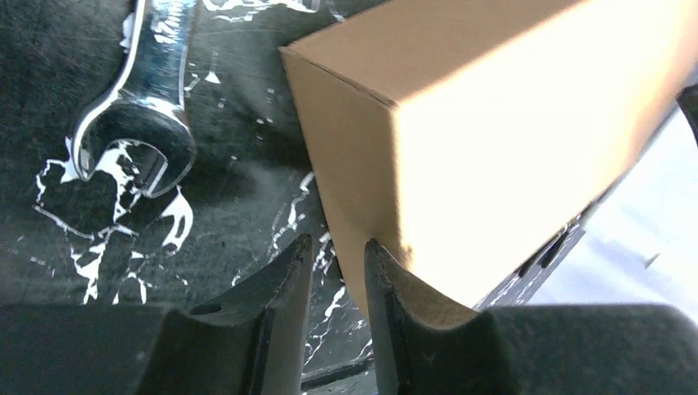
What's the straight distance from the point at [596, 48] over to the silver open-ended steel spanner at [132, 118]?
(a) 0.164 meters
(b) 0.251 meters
a

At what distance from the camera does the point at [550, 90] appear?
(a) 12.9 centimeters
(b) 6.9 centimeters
a

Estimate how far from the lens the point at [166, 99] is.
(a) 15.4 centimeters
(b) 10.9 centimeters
b

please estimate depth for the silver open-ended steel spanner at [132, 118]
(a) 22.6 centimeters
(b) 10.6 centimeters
b

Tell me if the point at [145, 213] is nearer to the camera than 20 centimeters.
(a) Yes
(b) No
a

